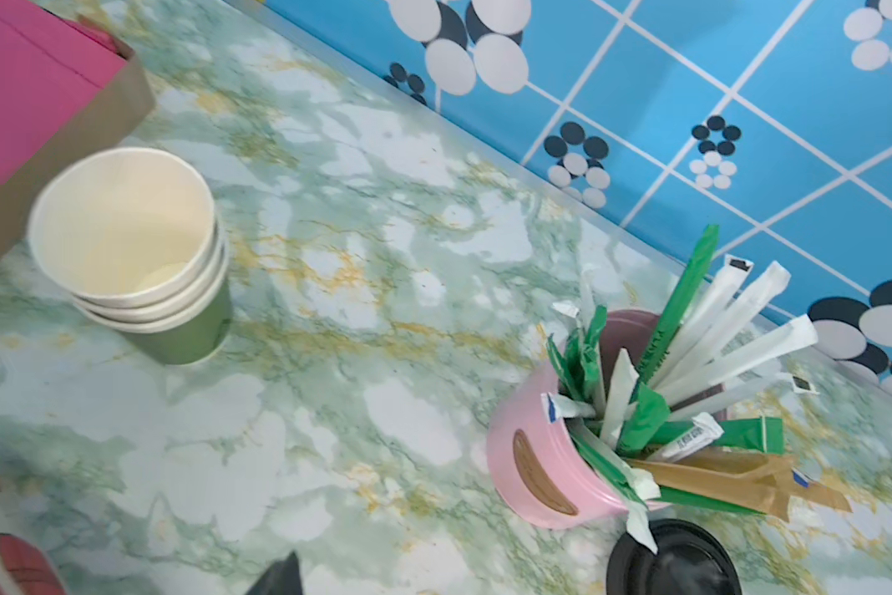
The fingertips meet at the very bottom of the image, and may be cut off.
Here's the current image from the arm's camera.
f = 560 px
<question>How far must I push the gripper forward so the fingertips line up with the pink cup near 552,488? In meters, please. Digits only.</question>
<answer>0.183</answer>
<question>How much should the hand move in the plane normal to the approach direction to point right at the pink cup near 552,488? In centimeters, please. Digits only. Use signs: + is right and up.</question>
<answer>5.1, -16.7</answer>
